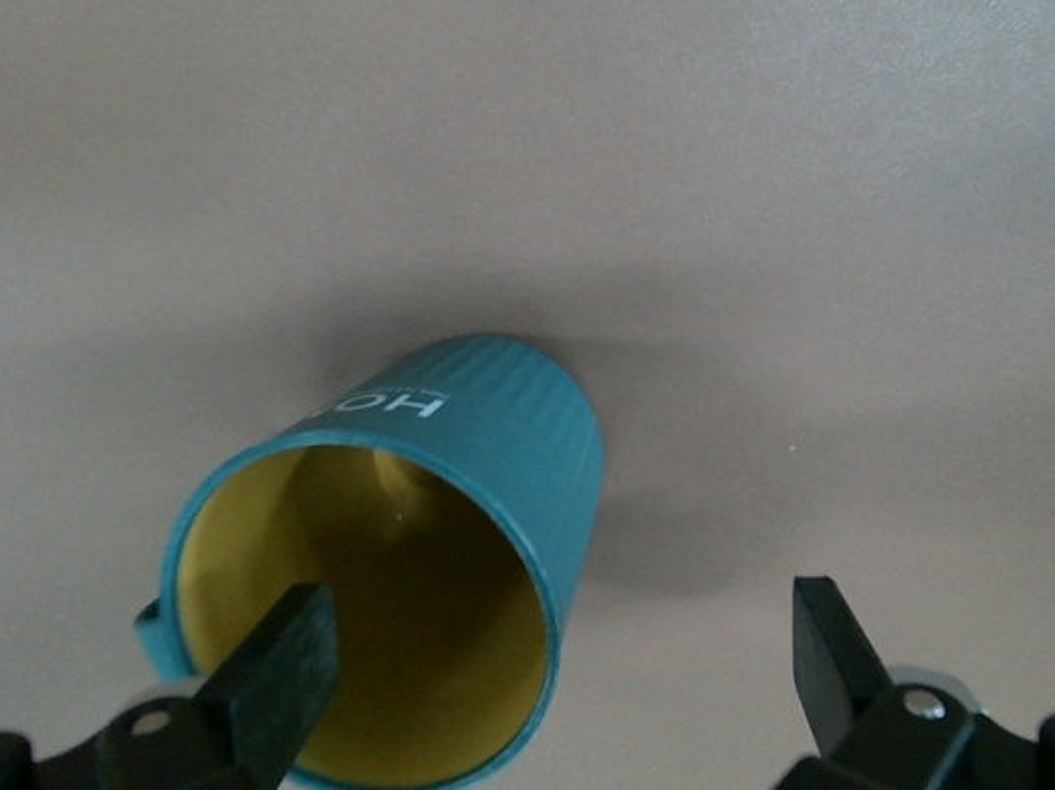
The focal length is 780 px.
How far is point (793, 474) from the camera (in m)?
0.227
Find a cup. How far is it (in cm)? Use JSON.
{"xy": [434, 496], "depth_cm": 22.9}
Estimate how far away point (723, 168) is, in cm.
21.2
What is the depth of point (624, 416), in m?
0.228
